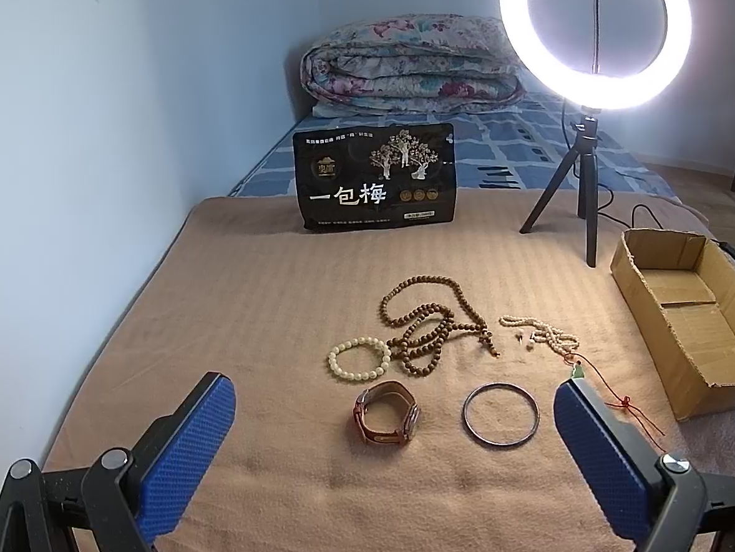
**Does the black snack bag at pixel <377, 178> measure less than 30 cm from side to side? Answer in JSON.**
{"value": true}

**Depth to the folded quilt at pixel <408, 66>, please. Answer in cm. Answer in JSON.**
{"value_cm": 108.8}

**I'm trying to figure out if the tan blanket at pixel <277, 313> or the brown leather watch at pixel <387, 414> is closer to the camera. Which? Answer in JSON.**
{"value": "brown leather watch"}

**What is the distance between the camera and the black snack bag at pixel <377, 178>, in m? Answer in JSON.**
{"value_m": 0.557}

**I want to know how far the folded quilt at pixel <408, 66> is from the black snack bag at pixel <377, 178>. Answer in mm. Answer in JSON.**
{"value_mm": 735}

